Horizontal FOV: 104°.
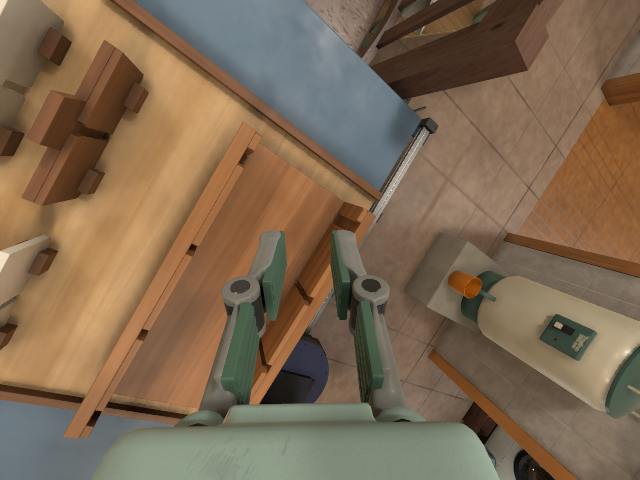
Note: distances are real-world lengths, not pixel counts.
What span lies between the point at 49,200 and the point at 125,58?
0.121m

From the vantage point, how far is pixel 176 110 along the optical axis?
238mm

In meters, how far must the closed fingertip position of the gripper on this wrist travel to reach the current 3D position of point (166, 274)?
0.143

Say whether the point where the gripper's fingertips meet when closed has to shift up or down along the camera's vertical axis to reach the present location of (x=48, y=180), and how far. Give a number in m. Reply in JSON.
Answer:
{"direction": "up", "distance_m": 0.056}

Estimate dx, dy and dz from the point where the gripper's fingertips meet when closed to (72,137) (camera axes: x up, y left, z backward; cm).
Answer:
(8.6, 17.2, -4.6)

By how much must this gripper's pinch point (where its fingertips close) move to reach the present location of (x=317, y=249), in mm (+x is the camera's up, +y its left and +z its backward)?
(1, -3, -161)

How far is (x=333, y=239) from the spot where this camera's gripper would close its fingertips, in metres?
0.019

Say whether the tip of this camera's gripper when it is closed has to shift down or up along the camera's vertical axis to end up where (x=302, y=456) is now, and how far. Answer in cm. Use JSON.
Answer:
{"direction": "down", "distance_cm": 2.5}

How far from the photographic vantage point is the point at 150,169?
0.243 metres

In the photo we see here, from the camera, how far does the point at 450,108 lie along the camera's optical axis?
4.141 ft

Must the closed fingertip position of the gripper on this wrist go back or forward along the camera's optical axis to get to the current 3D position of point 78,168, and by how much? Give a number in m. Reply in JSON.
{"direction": "forward", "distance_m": 0.069}

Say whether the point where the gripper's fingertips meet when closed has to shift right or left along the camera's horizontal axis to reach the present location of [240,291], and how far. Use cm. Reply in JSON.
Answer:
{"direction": "left", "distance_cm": 2.4}

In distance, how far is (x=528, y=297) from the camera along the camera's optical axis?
1084 millimetres

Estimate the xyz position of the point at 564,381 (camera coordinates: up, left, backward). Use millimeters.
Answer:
(-524, -905, -934)

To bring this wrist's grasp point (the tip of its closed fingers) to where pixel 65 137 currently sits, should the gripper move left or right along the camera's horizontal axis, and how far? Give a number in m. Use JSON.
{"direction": "left", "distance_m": 0.174}

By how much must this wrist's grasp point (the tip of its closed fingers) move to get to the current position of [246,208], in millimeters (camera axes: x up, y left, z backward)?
(46, 71, -129)

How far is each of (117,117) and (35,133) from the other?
0.240ft

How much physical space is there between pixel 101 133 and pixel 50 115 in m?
0.068

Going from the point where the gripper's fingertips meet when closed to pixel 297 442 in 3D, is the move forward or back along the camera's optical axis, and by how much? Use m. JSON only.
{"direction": "back", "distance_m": 0.090}

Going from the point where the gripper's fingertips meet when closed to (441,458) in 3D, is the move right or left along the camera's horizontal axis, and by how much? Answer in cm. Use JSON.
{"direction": "right", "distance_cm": 2.8}
